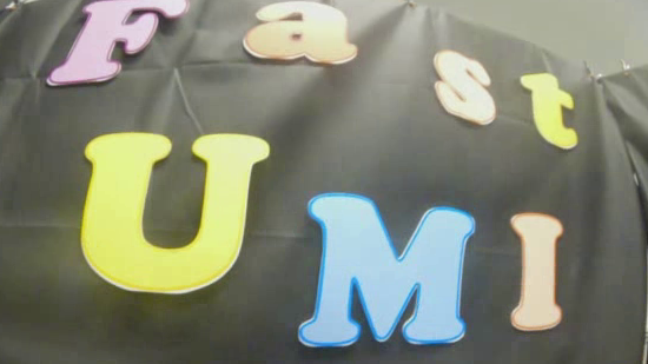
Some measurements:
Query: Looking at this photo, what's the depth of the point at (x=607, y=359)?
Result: 746 mm
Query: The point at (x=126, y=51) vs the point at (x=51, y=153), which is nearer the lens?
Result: The point at (x=51, y=153)
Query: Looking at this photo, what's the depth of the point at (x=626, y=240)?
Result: 872 mm
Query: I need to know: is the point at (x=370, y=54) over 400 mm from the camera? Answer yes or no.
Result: Yes
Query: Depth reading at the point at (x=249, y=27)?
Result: 821 mm
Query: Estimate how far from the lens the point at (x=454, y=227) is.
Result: 767 mm
